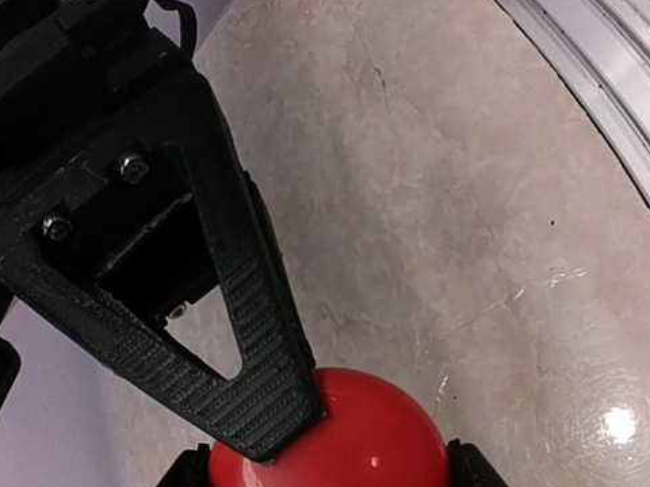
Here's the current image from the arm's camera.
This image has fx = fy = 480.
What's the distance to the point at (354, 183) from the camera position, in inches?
13.2 inches.
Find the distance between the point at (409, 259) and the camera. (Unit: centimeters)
29.5 centimeters.
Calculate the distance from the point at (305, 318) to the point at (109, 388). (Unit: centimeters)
45.8 centimeters.
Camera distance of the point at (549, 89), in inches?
9.2 inches.
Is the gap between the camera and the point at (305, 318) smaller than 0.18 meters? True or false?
False.
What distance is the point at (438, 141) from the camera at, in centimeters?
28.6 centimeters.
